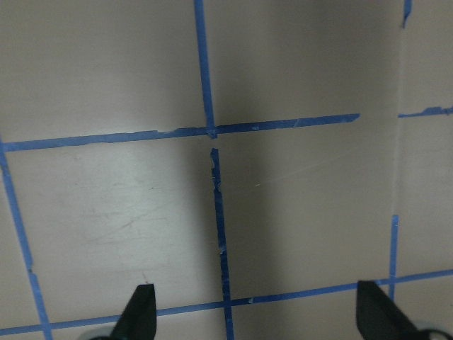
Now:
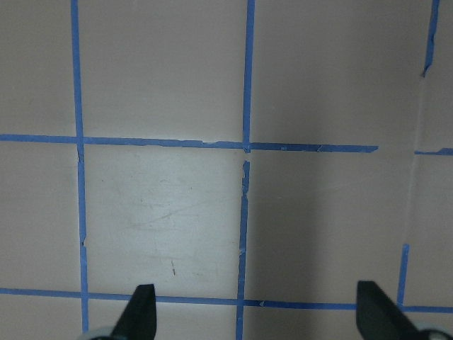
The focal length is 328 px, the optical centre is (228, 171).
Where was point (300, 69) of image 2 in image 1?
[264, 30]
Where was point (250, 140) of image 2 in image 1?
[215, 123]
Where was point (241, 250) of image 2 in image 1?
[221, 248]
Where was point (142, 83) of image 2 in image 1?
[70, 66]
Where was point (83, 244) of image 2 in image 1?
[32, 271]
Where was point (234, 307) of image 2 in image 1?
[221, 309]
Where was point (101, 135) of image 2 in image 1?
[28, 139]
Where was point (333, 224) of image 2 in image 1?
[318, 205]
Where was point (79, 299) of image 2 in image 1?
[40, 332]
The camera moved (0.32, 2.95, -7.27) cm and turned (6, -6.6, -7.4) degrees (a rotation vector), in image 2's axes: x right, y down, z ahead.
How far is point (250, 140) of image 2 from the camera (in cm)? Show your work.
Match in image 1: (215, 123)
Lens distortion: small
Corrected for the turn = (215, 123) rotated by (-6, 6.6, 7.4) degrees = (257, 159)
Parallax in y = 159 − 140 = 19 px
Pixels from centre = 159 − 171 = -12 px
Depth = (focal length × move down − pixels from centre × move ahead) ÷ parallax = (328 × 2.95 − (-12) × (-7.27)) ÷ 19 = (967.6 − 87.24) ÷ 19 = 880.36 ÷ 19 = 46.3 cm
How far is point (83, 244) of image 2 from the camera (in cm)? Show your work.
Match in image 1: (32, 271)
Lens distortion: small
Corrected for the turn = (32, 271) rotated by (-6, 6.6, 7.4) degrees = (62, 279)
Parallax in y = 279 − 244 = 35 px
Pixels from centre = 279 − 171 = 108 px
Depth = (focal length × move down − pixels from centre × move ahead) ÷ parallax = (328 × 2.95 − 108 × (-7.27)) ÷ 35 = (967.6 − (-785.16)) ÷ 35 = 1752.76 ÷ 35 = 50.1 cm
